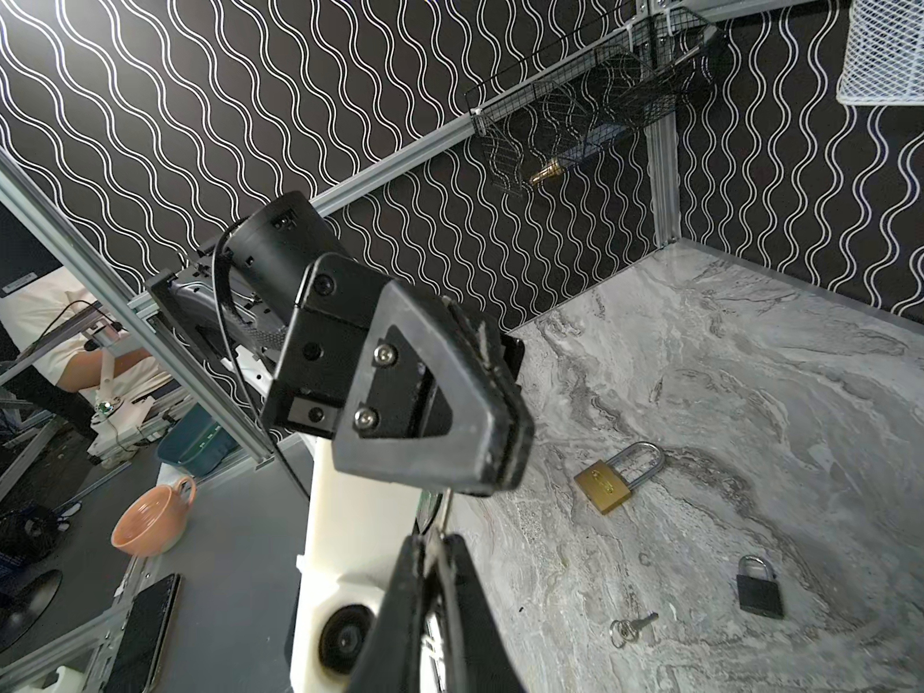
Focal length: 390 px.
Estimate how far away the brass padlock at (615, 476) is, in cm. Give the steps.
Real span ≈ 12.1 cm
Edges: (588, 497), (657, 445)
Span in the image = √((657 − 588)² + (497 − 445)²) = 86 px
Distance from the camera = focal length × real span / span in the image = 390 × 12.1 / 86 = 54.9 cm
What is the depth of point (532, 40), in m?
0.66
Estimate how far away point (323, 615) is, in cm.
13.4
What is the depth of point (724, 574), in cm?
40.3
